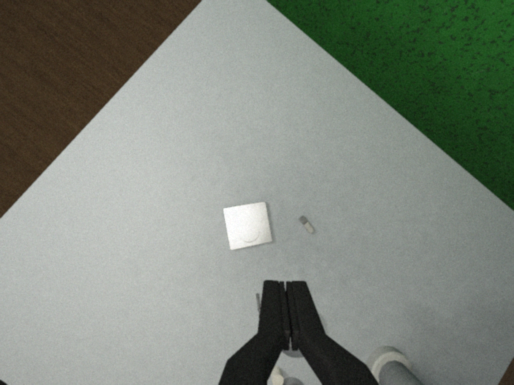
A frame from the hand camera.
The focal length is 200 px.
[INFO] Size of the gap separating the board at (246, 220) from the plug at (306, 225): 6 centimetres
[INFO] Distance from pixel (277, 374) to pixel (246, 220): 29 centimetres
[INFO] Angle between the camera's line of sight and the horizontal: 84 deg
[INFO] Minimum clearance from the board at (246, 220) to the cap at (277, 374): 24 centimetres
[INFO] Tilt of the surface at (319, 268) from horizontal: 0 deg
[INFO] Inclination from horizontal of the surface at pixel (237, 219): 0 deg
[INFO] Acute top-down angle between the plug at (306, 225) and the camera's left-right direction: 52 deg
